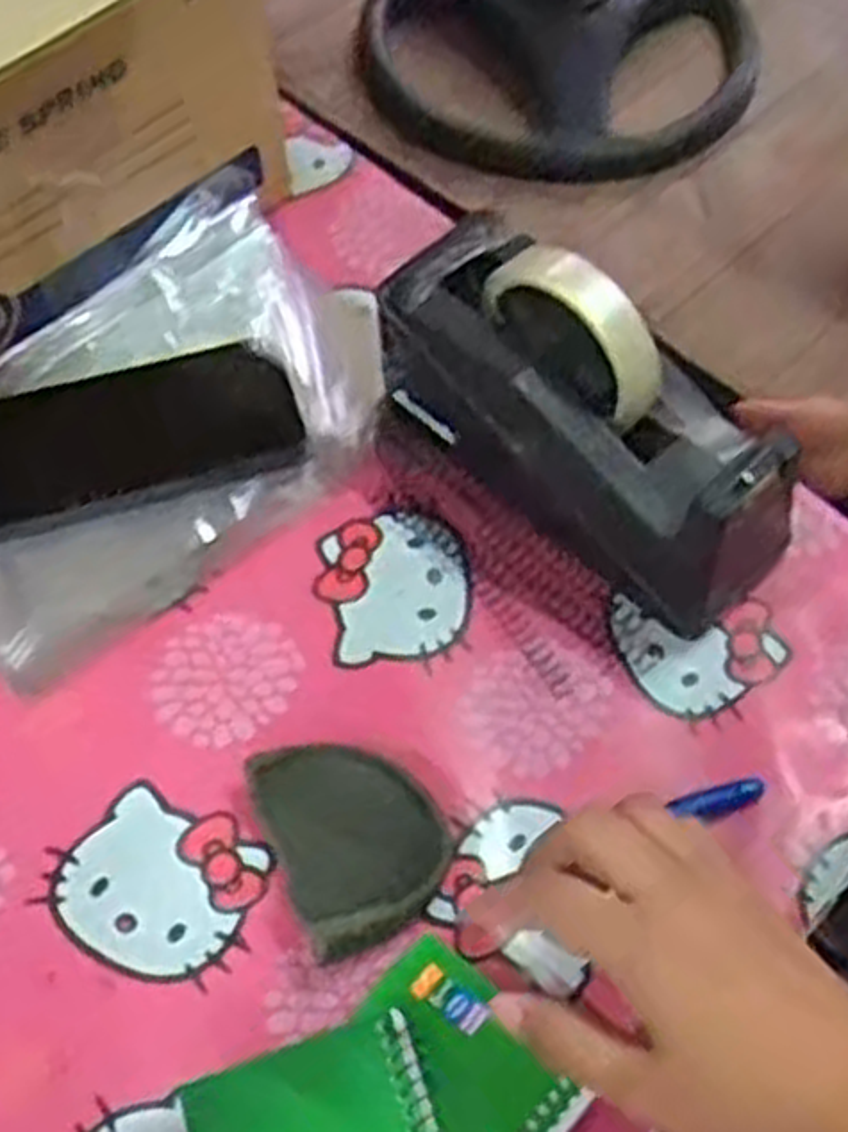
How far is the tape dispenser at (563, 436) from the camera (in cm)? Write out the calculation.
Opposite edges: (408, 260), (766, 578)
Actual size ≈ 22.0 cm
Apparent size = √((766 - 408)² + (578 - 260)²) = 479 px
Focal length ≈ 1330 px
Depth = focal length × actual size / apparent size = 1330 × 22.0 / 479 = 61.1 cm
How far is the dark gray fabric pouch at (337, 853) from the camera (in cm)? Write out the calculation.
Opposite edges: (301, 745), (383, 943)
Actual size ≈ 8.8 cm
Apparent size = √((383 - 301)² + (943 - 745)²) = 214 px
Depth = focal length × actual size / apparent size = 1330 × 8.8 / 214 = 54.7 cm
